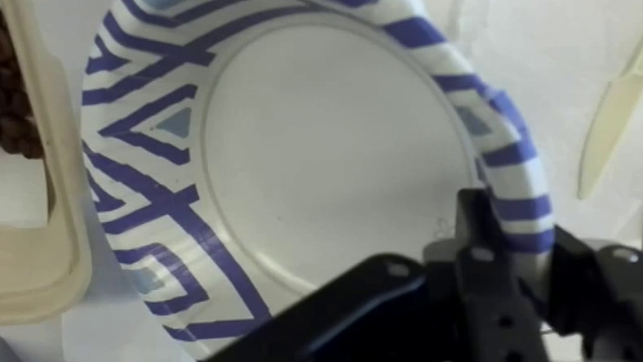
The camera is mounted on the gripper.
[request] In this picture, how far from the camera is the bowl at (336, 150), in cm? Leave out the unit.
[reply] 20.0
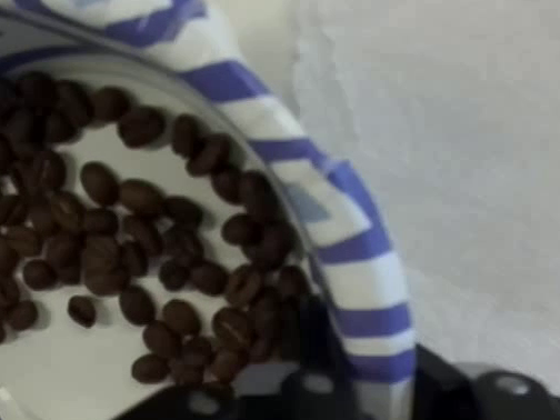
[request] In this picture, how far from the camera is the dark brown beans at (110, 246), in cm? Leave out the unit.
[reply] 18.9
